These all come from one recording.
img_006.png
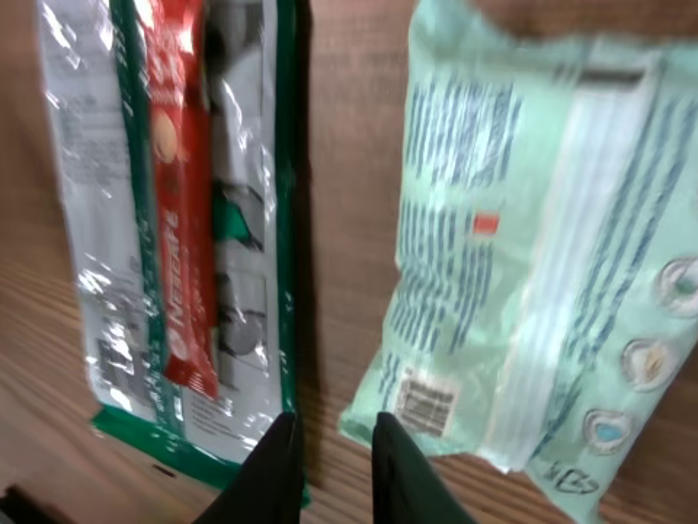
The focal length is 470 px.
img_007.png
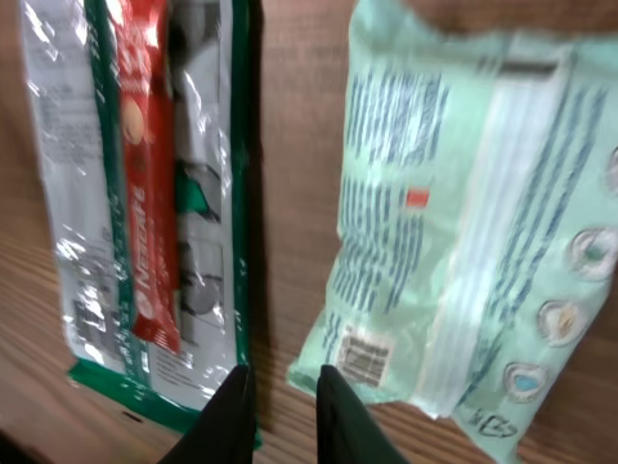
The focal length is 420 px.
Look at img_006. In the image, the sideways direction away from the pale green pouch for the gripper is left.
